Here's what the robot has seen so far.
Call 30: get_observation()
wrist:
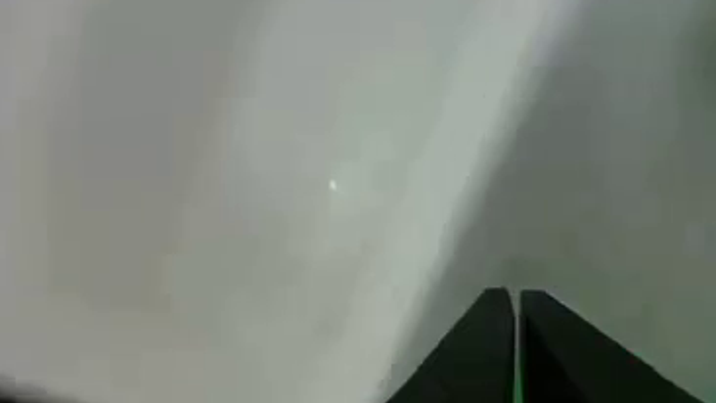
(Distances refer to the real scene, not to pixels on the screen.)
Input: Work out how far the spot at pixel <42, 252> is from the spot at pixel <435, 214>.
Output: 136 millimetres.
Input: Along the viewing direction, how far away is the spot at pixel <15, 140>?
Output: 224 millimetres.
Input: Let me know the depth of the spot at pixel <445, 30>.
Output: 201 millimetres.
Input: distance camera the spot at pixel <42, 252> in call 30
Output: 237 millimetres.
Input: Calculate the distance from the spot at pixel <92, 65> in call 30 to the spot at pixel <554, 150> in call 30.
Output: 152 millimetres.
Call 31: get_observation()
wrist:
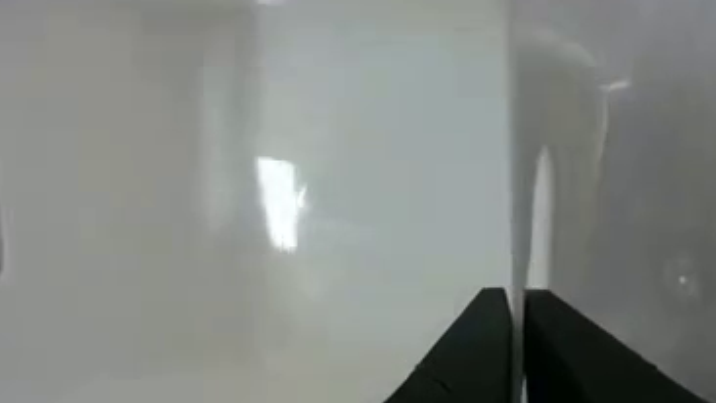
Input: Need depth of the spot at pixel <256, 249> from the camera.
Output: 336 millimetres.
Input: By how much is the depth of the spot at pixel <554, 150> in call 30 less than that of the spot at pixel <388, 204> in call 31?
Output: 92 millimetres.
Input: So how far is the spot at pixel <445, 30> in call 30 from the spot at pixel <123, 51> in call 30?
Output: 101 millimetres.
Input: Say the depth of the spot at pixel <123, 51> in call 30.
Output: 211 millimetres.
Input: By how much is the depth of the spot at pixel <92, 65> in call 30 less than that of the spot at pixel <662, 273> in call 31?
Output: 60 millimetres.
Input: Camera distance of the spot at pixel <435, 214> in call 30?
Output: 222 millimetres.
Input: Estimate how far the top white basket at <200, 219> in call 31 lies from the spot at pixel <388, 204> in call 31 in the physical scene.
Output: 104 millimetres.
